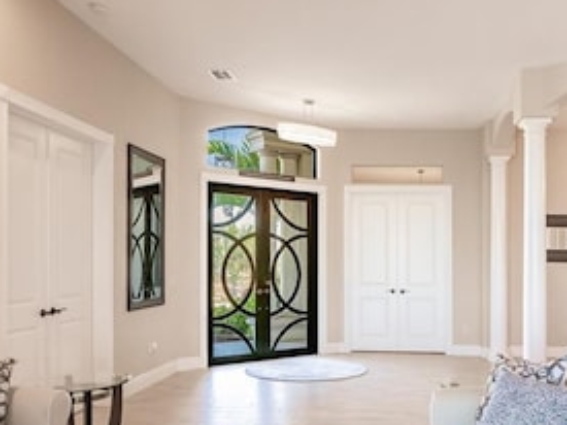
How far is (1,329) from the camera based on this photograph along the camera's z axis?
392cm

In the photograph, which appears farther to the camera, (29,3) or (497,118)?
(497,118)

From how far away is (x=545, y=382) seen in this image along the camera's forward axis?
2.44m

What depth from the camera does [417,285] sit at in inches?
327

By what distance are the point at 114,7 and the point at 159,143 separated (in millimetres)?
2084

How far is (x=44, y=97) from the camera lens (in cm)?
452

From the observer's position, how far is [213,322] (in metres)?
7.52

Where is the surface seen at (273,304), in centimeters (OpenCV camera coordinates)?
(-11, 126, 800)

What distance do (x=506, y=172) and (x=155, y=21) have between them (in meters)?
4.98

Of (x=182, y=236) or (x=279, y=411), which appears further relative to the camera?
(x=182, y=236)

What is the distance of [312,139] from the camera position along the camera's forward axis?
21.3 feet

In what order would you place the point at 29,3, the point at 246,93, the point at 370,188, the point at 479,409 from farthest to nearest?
the point at 370,188 > the point at 246,93 > the point at 29,3 > the point at 479,409

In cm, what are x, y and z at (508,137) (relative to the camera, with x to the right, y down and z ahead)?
(277, -91, 717)

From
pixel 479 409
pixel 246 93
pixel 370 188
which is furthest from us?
pixel 370 188

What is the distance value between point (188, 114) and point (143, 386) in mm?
3190

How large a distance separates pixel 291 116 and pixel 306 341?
121 inches

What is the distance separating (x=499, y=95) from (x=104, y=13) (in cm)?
410

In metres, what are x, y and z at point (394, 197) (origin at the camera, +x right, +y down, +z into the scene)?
(1.62, -0.20, 8.44)

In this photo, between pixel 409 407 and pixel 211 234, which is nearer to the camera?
pixel 409 407

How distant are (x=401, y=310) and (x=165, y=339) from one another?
3.43 m

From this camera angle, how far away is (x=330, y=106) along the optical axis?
24.3ft

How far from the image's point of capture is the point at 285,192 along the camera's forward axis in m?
8.15

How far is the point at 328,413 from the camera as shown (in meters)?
4.94
